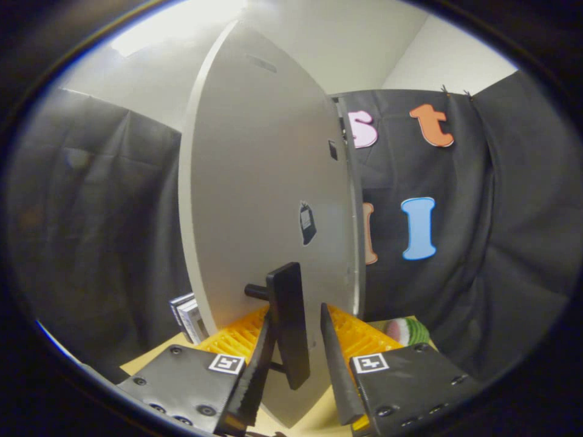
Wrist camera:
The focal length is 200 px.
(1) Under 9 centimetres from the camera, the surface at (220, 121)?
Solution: No.
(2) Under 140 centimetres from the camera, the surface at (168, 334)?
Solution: Yes.
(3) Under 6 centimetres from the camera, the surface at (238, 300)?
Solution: No.
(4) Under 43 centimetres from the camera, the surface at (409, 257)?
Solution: No.
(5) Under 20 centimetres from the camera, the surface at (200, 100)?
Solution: Yes.
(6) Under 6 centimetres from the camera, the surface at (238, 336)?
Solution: No.
